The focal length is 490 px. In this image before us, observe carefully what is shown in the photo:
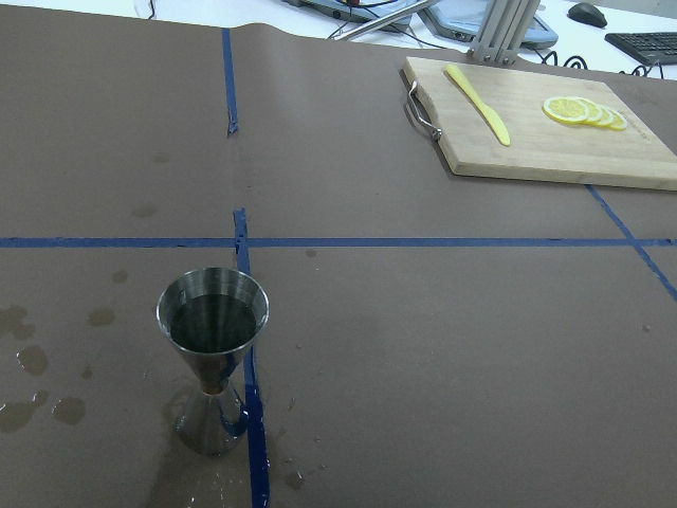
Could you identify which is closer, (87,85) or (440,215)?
(440,215)

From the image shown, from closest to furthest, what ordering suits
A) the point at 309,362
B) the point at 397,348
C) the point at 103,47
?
the point at 309,362, the point at 397,348, the point at 103,47

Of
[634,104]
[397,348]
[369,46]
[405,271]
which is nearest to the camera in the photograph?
[397,348]

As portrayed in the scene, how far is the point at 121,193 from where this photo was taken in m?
0.416

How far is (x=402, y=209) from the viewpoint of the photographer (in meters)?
0.475

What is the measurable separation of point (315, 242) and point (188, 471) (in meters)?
0.206

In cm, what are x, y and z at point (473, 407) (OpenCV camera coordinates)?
(9.3, 10.5, 34.1)

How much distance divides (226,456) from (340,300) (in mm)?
143

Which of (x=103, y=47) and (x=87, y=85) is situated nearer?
(x=87, y=85)

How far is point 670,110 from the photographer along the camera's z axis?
2.544 feet

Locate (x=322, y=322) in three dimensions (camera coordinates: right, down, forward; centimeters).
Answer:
(-1.3, 4.9, 36.6)

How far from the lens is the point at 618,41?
4.121 feet

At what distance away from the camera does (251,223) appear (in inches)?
16.61

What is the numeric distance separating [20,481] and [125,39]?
1.681ft

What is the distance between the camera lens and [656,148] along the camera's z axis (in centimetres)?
63.3

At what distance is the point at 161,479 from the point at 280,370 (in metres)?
0.096

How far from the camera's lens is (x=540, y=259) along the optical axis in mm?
463

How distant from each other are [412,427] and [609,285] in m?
0.259

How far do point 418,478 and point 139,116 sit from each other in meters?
0.419

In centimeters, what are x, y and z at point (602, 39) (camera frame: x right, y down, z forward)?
(68.3, -56.3, 126.9)

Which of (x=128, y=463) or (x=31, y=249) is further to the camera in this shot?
(x=31, y=249)

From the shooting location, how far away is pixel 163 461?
279 millimetres

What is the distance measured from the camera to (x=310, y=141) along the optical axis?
1.715ft
